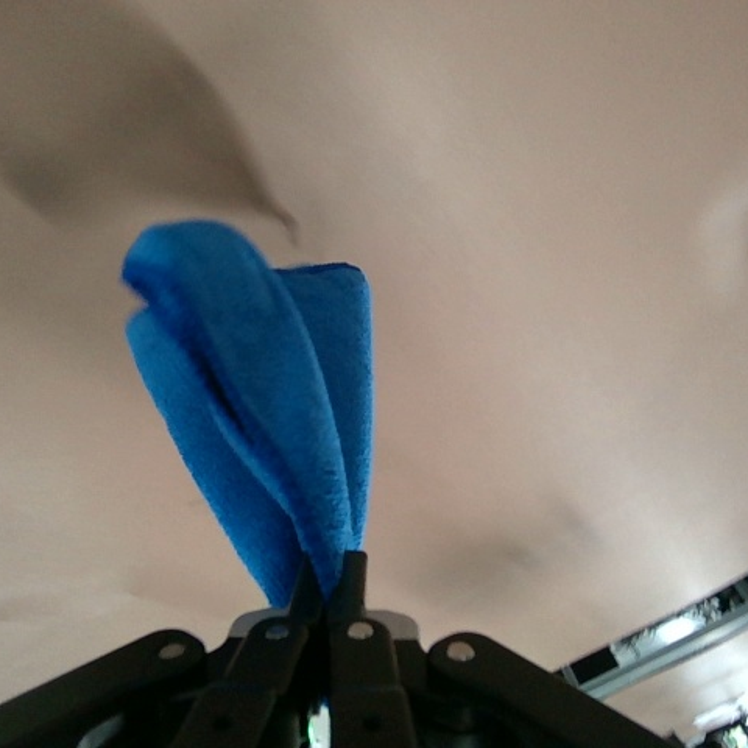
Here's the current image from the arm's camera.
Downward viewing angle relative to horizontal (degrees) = 42°
